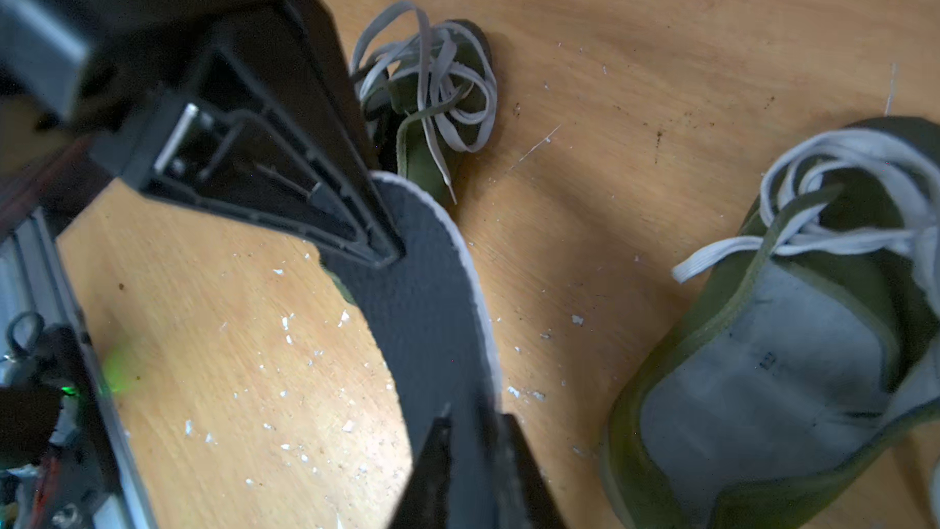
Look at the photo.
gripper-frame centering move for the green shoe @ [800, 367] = 0.173 meters right, 0.047 meters down.
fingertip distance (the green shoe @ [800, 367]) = 0.192 meters.
